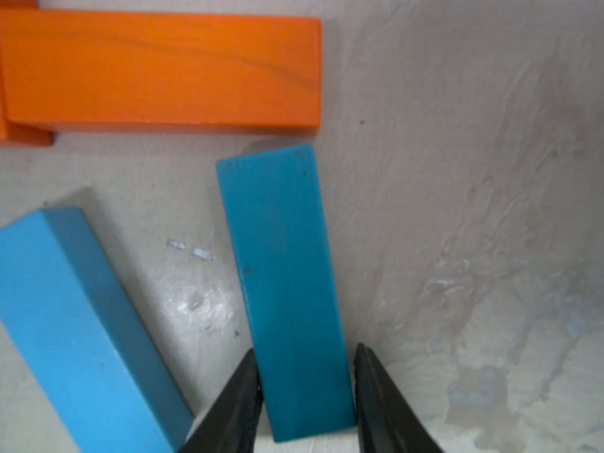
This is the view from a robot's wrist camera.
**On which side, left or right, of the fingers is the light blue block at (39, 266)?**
left

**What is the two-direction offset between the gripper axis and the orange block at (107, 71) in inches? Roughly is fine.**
2 to the left; 4 up

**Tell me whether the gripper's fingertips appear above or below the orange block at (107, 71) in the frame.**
below

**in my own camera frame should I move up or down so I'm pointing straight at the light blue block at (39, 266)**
up

